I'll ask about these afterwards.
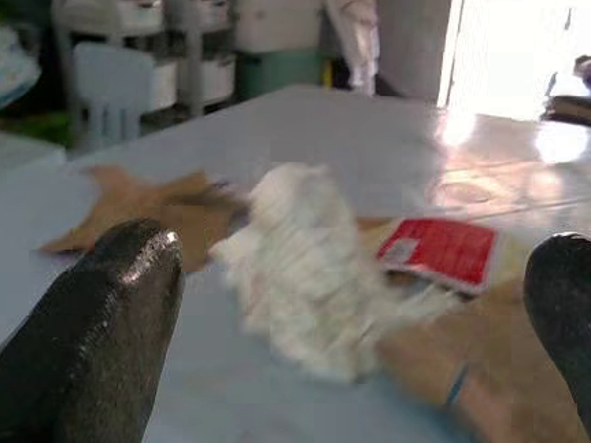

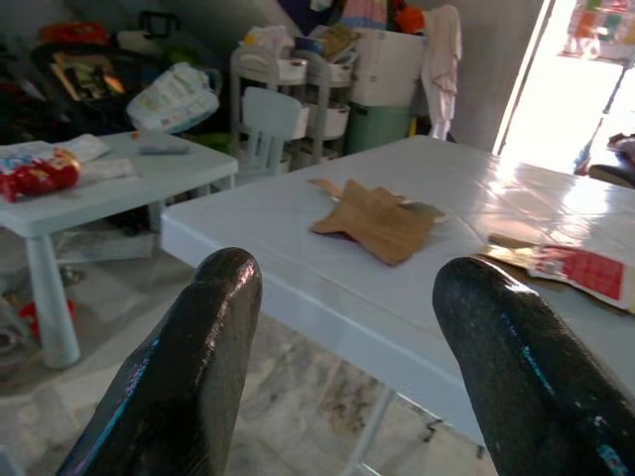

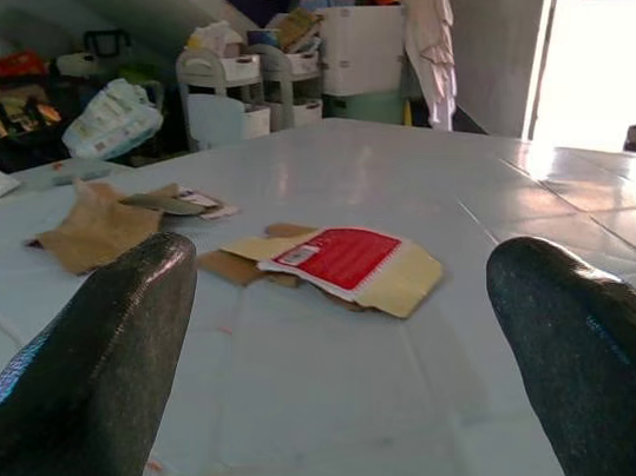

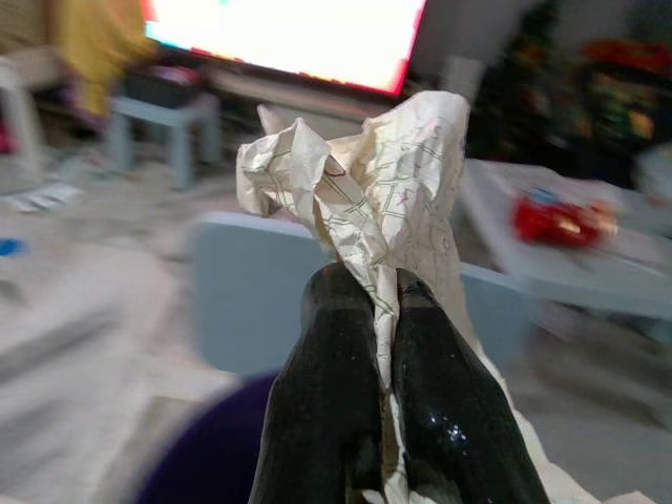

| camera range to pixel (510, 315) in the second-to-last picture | 10 cm. |
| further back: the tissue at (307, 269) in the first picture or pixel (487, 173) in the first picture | Pixel (487, 173) in the first picture. |
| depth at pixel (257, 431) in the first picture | 27 cm. |
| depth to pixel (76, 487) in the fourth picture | 79 cm. |
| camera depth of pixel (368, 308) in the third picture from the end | 33 cm. |
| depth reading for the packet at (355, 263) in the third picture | 35 cm. |
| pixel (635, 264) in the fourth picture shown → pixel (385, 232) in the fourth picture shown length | 101 cm. |
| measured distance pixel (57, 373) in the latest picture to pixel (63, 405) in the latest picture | 8 cm. |
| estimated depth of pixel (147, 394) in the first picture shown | 9 cm. |
